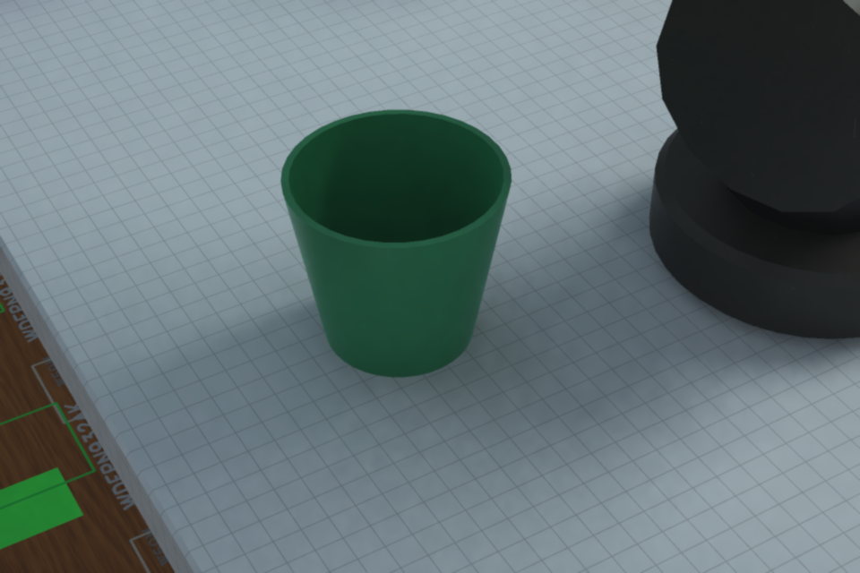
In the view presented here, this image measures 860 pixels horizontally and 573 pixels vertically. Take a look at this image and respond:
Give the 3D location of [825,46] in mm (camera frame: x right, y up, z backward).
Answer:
(141, 86, -552)

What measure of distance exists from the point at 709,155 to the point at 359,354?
0.525ft

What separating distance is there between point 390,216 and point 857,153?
19.0 centimetres

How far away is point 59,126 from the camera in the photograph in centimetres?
74.7

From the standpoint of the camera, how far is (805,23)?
55.2 centimetres

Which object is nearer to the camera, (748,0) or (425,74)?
(748,0)

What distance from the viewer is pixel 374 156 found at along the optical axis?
24.67 inches

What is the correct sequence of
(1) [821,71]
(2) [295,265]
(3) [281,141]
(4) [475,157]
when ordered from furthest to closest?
1. (3) [281,141]
2. (2) [295,265]
3. (4) [475,157]
4. (1) [821,71]

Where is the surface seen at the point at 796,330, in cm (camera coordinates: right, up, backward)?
(14.9, -1.8, -62.6)

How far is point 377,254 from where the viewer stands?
55.8 centimetres

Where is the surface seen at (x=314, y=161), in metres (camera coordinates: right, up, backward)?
(-0.045, 0.049, -0.610)

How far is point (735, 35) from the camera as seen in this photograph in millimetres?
575

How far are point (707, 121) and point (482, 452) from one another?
6.19 inches

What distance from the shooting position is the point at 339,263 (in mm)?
569

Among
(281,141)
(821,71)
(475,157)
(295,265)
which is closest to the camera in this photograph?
(821,71)

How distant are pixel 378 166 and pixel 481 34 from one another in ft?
0.671

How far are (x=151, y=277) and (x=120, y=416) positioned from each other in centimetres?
8.3

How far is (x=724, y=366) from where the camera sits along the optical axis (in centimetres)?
61.9

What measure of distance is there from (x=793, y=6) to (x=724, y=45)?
3.6cm

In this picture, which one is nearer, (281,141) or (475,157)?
(475,157)

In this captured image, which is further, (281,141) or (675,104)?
(281,141)

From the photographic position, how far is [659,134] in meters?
0.741

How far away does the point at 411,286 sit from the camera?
57.2 centimetres
